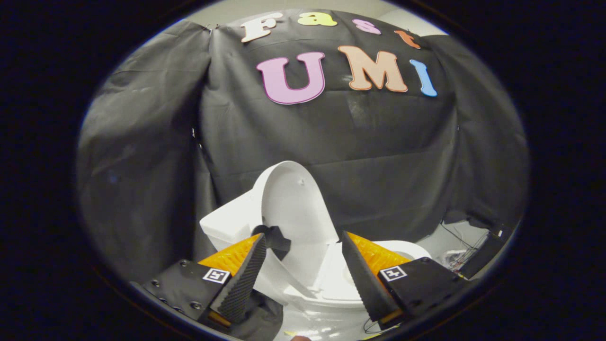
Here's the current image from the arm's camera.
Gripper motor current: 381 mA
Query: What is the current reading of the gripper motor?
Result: 381 mA
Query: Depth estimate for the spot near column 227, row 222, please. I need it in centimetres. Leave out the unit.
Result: 24.1
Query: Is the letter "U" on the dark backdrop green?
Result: No, the letter "U" is pink or light purple.
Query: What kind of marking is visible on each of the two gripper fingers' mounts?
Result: Each bears a square black-and-white fiducial marker.
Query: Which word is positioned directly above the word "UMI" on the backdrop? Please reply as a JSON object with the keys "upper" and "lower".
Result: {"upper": "Fast", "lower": "UMI"}
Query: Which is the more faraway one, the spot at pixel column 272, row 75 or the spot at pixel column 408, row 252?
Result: spot at pixel column 272, row 75
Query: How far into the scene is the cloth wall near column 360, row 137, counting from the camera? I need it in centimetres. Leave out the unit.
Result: 63.0
